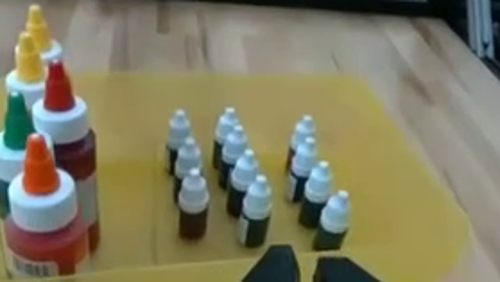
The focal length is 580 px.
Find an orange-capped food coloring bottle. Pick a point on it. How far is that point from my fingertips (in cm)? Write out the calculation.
Where the fingertips would meet: pixel (313, 274), depth ≈ 11.0 cm
Orange-capped food coloring bottle: pixel (45, 232), depth ≈ 25.2 cm
Forward = object depth − fingertip depth = 25.2 − 11.0 = 14.2 cm
Right of the fingertips ≈ -10.3 cm
Down from the fingertips ≈ 0.7 cm
Total distance = √(forward² + right² + down²) = √(14.2² + (-10.3)² + 0.7²) = 17.6 cm
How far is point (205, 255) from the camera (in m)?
0.354
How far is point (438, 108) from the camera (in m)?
0.540
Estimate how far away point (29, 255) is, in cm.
25.5
